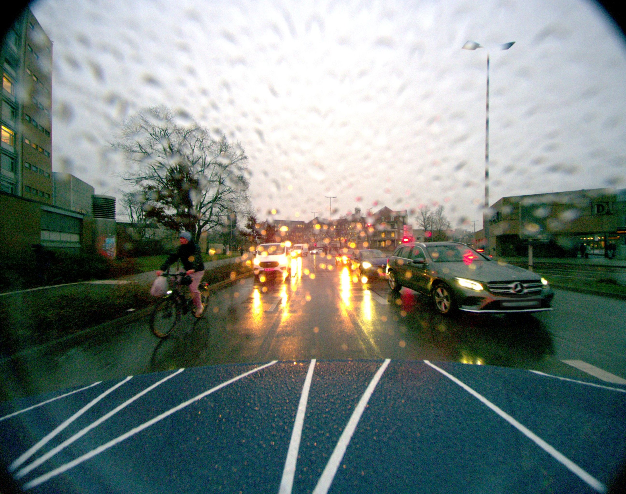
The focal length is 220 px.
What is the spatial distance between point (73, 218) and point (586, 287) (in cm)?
3504

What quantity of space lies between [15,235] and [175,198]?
16594 mm

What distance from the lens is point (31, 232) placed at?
15.8 meters

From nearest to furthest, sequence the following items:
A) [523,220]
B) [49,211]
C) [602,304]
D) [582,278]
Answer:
[602,304], [523,220], [582,278], [49,211]

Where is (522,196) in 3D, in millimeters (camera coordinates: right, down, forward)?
(25128, -6437, 26573)

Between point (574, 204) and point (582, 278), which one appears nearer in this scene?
point (582, 278)

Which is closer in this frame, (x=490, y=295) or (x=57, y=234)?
(x=490, y=295)

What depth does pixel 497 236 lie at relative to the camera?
30.5 metres

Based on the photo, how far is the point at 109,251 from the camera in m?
11.7

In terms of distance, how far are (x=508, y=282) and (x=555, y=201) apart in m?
32.7

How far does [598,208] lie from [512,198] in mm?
7420

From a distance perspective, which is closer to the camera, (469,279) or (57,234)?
(469,279)

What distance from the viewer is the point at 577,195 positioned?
2429cm

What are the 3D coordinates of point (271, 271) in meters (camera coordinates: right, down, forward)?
(-2.30, 1.19, 11.82)

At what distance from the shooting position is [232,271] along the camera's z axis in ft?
41.3

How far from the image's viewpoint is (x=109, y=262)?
11.4 m

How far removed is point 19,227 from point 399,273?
24044mm

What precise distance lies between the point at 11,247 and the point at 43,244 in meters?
3.26

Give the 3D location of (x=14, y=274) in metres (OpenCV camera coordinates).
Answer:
(-11.29, 0.93, 8.27)

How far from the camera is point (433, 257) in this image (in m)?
7.32

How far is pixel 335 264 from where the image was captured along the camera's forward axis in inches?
857

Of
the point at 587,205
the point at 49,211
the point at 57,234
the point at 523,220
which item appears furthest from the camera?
the point at 587,205

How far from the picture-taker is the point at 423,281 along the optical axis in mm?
5409
